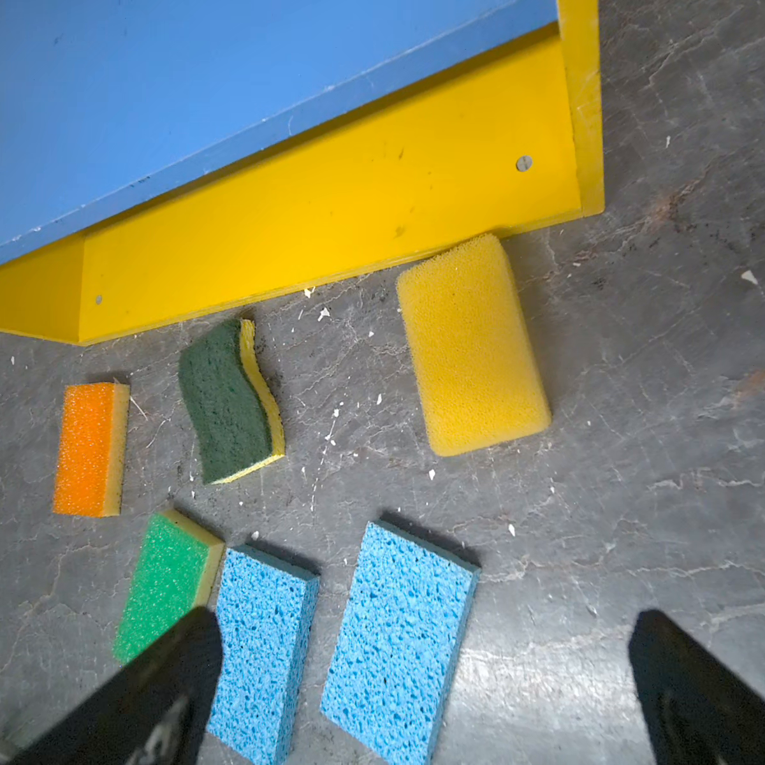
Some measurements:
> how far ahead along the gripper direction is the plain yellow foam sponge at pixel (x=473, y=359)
approximately 166 millimeters
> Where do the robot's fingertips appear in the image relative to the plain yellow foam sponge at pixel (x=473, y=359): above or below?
below
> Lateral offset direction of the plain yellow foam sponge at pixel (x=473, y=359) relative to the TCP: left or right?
right
